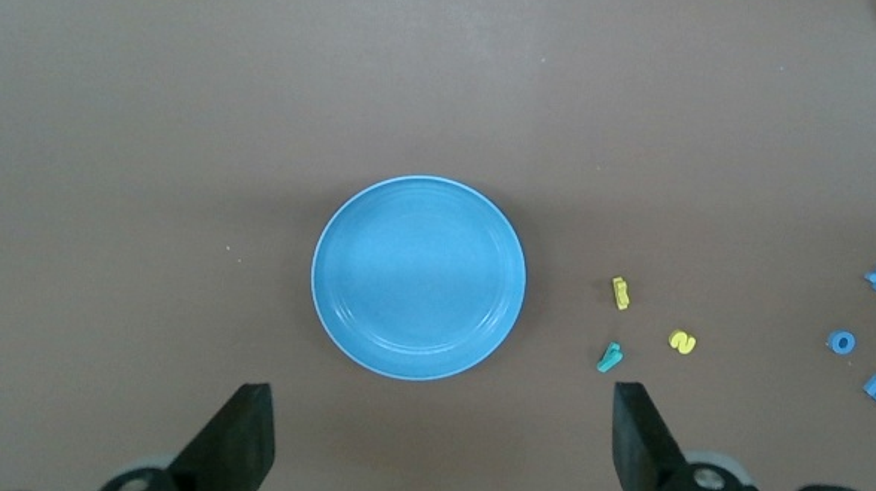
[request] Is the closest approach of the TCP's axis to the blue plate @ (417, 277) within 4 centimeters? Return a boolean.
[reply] False
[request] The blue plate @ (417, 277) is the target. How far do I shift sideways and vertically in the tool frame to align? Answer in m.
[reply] Left: 0.052 meters / down: 0.069 meters.
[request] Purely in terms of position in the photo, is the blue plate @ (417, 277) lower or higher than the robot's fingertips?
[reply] Higher.
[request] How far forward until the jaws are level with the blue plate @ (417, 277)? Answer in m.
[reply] 0.391 meters.
